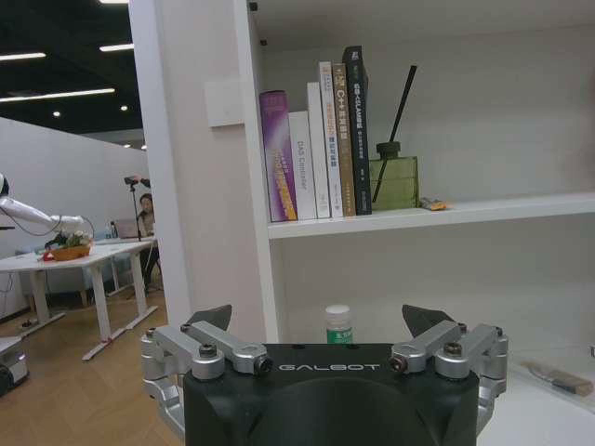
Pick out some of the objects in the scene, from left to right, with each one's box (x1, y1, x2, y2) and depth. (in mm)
1. orange basket: [50, 245, 91, 261], 2871 mm
2. laptop: [114, 218, 138, 239], 4412 mm
3. book: [259, 90, 298, 222], 568 mm
4. book: [288, 112, 317, 220], 569 mm
5. book: [307, 83, 330, 218], 559 mm
6. book: [319, 61, 343, 217], 576 mm
7. white green bottle: [325, 305, 353, 344], 565 mm
8. book: [332, 63, 356, 216], 561 mm
9. book: [342, 46, 372, 215], 551 mm
10. green glass diffuser bottle: [370, 65, 419, 211], 633 mm

